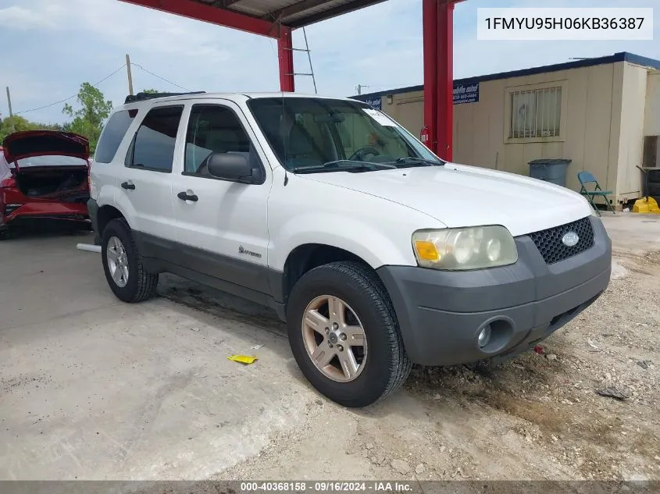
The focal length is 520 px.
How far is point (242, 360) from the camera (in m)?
3.75
